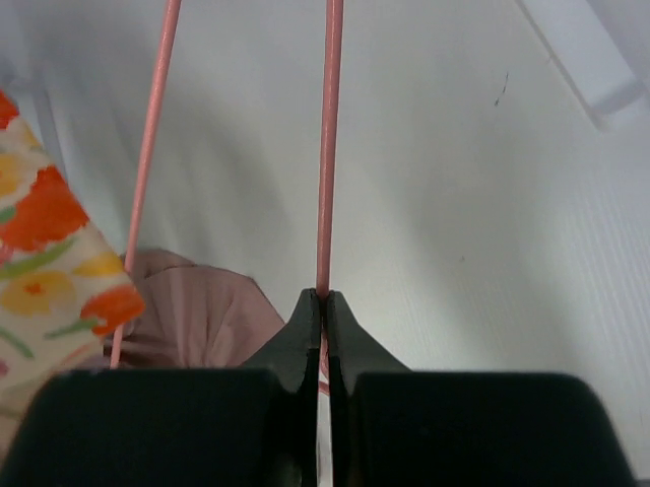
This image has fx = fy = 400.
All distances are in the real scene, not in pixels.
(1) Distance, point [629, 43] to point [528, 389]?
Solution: approximately 32.9 cm
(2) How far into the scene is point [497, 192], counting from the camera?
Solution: approximately 30.4 cm
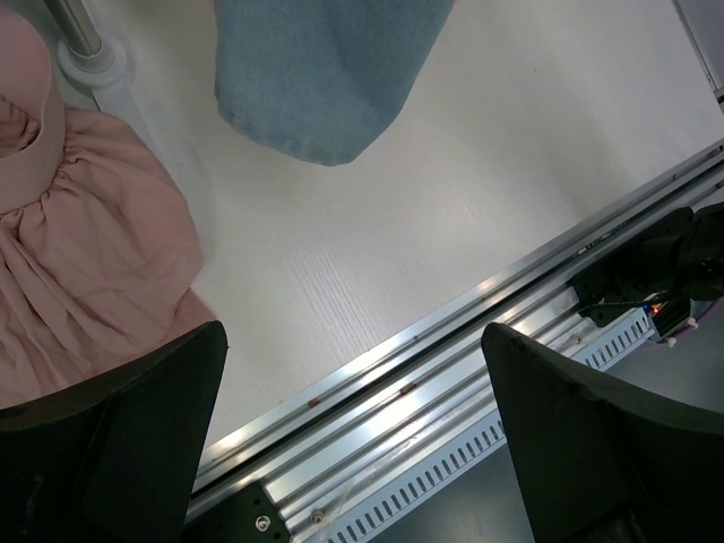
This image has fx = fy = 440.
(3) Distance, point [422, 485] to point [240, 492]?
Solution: approximately 18.9 cm
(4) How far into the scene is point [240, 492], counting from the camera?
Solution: approximately 42.4 cm
